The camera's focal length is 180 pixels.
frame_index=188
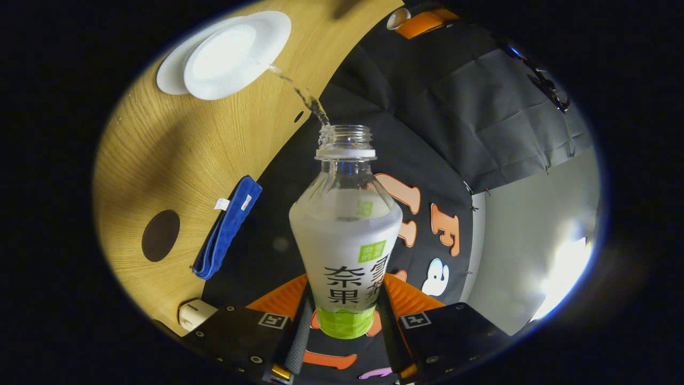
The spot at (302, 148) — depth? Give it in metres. 0.575
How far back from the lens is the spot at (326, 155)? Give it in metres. 0.076
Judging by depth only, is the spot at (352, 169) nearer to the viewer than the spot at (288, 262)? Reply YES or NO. YES
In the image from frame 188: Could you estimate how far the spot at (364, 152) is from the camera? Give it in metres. 0.074
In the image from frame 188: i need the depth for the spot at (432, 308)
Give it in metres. 0.062
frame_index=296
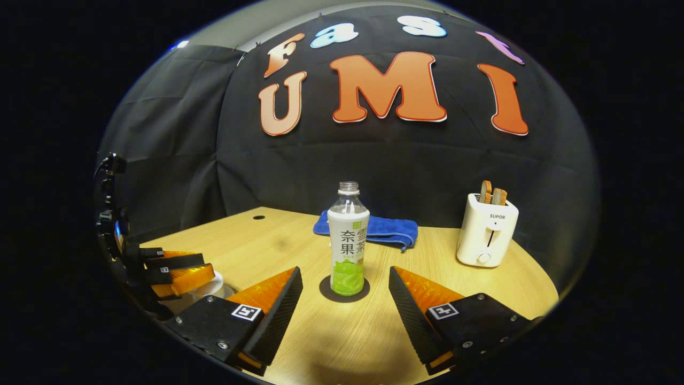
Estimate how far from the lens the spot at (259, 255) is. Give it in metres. 0.367
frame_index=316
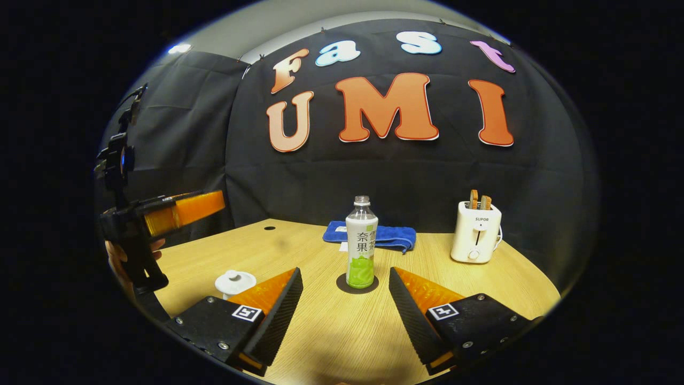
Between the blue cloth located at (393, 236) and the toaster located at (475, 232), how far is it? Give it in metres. 0.251
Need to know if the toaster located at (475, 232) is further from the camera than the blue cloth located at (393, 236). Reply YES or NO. NO
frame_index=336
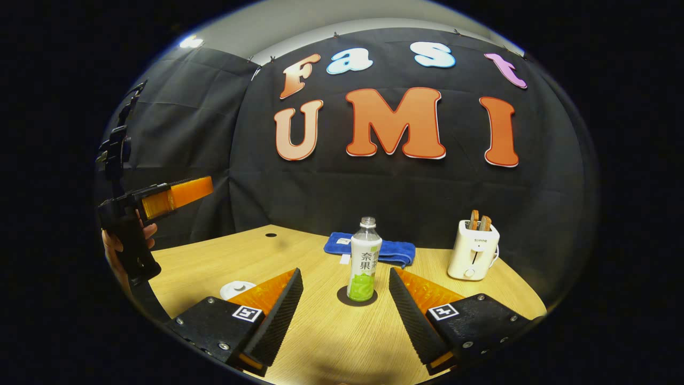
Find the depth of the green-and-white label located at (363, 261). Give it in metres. 0.283
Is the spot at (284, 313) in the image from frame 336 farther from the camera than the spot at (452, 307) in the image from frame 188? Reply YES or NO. YES
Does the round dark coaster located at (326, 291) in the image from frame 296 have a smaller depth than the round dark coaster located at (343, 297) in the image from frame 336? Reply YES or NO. YES
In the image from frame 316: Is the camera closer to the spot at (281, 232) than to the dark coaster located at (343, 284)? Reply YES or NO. NO
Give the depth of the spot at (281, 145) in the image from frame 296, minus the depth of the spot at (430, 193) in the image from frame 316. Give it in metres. 0.096
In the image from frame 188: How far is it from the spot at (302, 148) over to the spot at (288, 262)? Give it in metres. 0.432
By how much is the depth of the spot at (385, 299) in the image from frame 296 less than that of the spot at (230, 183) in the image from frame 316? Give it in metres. 0.582
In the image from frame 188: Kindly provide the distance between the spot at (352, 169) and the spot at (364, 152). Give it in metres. 0.011
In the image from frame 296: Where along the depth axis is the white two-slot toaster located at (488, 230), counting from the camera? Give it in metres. 0.236
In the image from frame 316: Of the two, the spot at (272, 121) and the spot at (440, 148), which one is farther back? spot at (272, 121)
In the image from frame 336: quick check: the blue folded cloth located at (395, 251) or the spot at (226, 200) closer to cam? blue folded cloth located at (395, 251)
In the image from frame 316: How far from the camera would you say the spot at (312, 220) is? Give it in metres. 0.726
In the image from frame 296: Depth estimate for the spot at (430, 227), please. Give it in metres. 0.510
